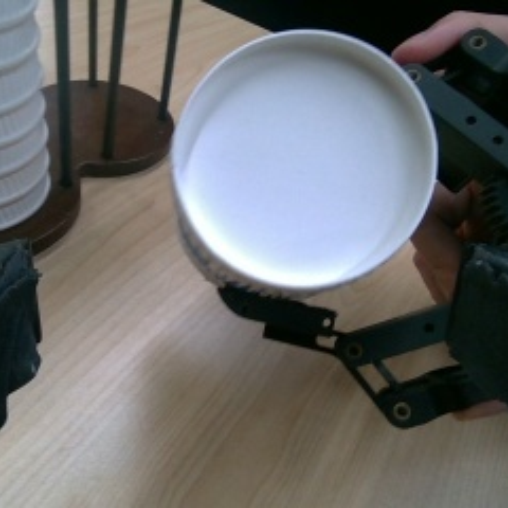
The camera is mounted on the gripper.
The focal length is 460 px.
<question>How broad is the paper cup near <303, 142>?
Options: 2.3 in | 1.0 in</question>
<answer>2.3 in</answer>
